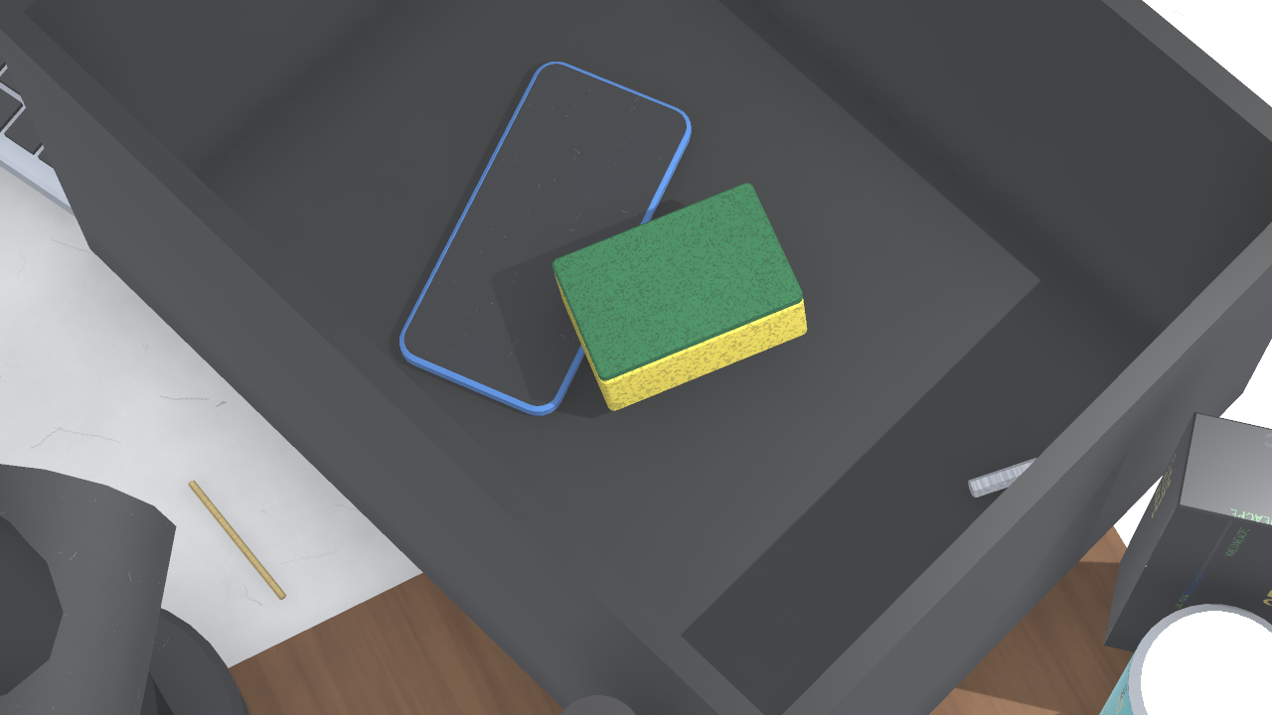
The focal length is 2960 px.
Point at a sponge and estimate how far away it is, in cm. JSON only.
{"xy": [681, 296], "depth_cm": 121.6}
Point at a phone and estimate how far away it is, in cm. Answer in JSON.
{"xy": [535, 214], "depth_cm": 127.8}
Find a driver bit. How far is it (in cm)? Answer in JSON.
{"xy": [997, 479], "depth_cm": 123.4}
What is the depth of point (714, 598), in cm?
122.4
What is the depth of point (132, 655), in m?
1.022
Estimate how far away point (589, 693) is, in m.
1.139
